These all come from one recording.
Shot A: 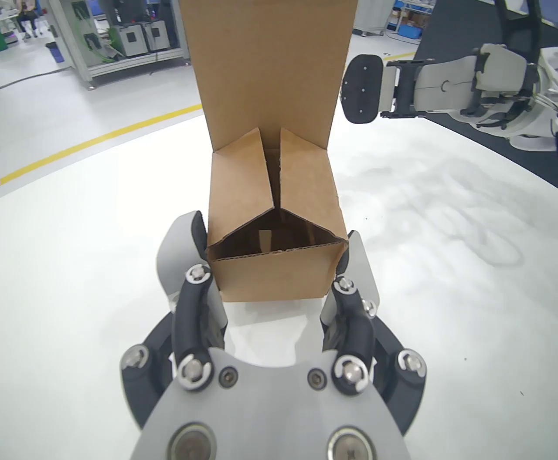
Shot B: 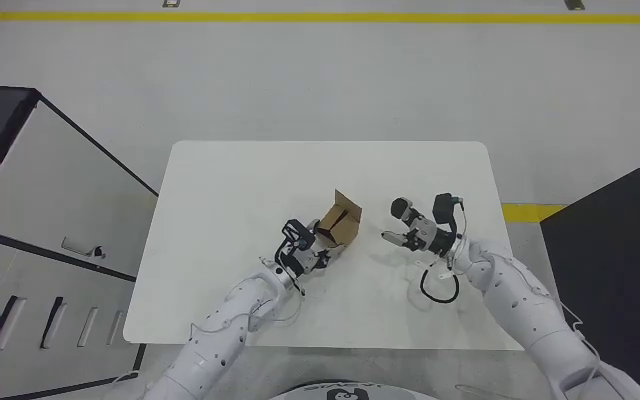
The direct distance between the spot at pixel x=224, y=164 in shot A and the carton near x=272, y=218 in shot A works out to 59 millimetres.
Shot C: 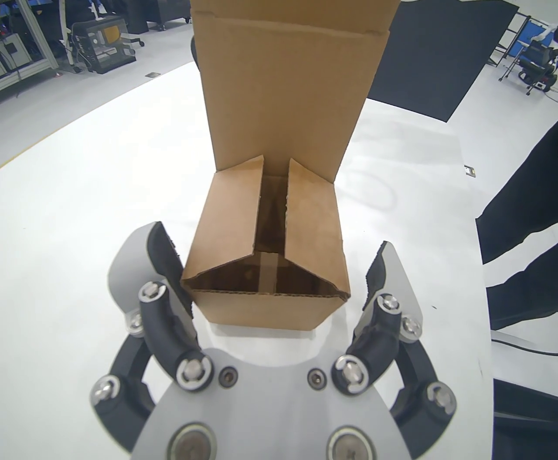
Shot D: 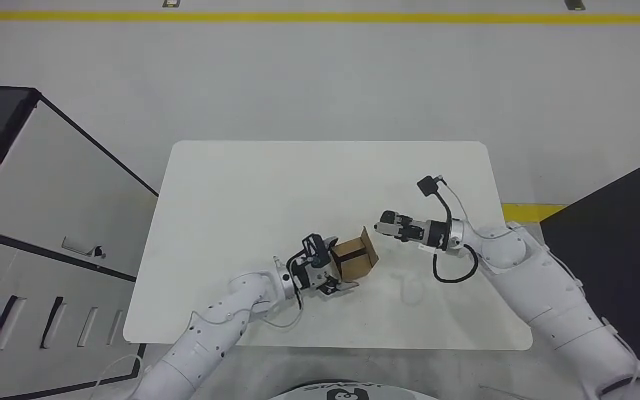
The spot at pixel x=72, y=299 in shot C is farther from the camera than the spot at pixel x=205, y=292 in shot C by 66 millimetres.
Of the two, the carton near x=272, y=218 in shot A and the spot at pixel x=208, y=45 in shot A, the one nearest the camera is the spot at pixel x=208, y=45 in shot A.
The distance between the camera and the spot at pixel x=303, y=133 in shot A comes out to 134 millimetres.
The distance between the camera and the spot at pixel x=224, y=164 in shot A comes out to 129 millimetres.
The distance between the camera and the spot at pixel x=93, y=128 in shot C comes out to 308 millimetres.
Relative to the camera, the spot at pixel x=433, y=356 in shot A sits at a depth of 160 millimetres.
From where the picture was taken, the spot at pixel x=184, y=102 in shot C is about 365 millimetres away.
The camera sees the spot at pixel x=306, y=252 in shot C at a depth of 95 millimetres.
